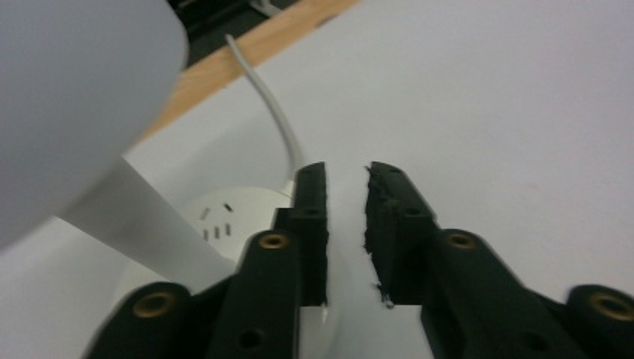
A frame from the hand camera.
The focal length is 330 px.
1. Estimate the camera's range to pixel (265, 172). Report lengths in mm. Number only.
237
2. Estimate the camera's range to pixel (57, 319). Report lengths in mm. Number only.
200
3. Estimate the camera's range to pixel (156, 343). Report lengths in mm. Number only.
51
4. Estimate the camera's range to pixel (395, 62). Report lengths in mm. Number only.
281
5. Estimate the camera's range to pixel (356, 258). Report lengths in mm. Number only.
187
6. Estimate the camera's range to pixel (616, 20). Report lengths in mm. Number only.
260
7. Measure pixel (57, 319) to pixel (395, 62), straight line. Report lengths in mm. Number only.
308
